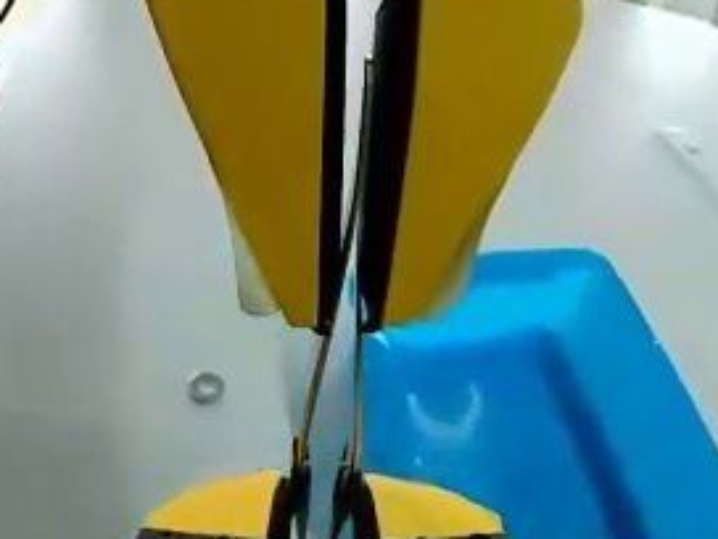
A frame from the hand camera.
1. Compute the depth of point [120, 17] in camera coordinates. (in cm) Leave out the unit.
48.2
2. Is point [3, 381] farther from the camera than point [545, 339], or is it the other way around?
point [545, 339]
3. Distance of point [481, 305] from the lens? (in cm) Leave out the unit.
23.9
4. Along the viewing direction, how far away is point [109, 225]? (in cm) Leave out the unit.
27.8
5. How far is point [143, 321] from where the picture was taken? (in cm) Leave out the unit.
24.0
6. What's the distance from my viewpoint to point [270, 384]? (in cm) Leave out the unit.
22.9
